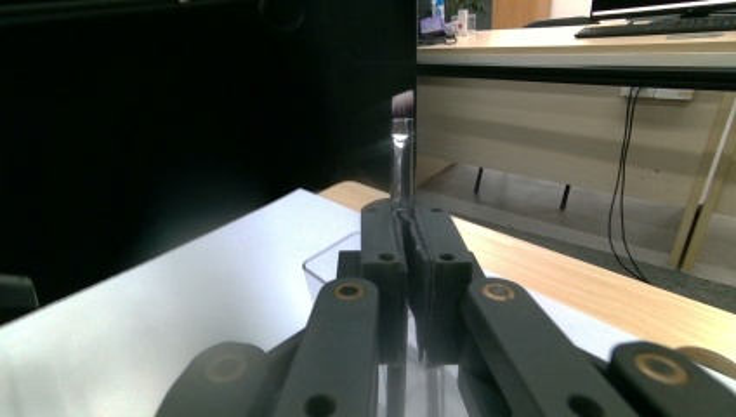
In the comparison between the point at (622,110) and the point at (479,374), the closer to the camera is the point at (479,374).
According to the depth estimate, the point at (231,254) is 49.7cm from the camera.
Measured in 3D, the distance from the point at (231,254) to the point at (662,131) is 129.8cm.
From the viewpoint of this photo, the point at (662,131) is 114.7cm away.
